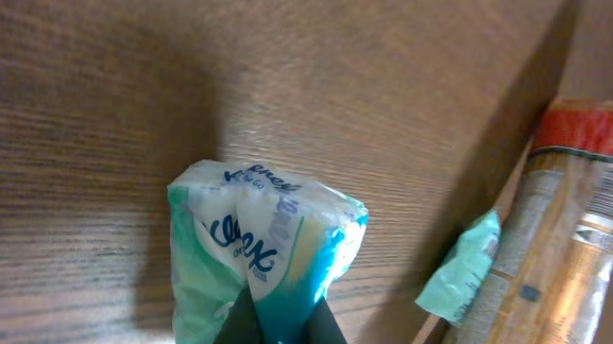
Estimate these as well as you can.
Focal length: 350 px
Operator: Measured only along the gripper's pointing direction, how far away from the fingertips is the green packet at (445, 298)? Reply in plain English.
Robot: Around 110 millimeters forward.
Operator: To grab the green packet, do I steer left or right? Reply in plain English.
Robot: Pretty sure it's right.
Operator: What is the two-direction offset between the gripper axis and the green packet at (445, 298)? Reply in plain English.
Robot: Move 115 millimeters right and 101 millimeters down.
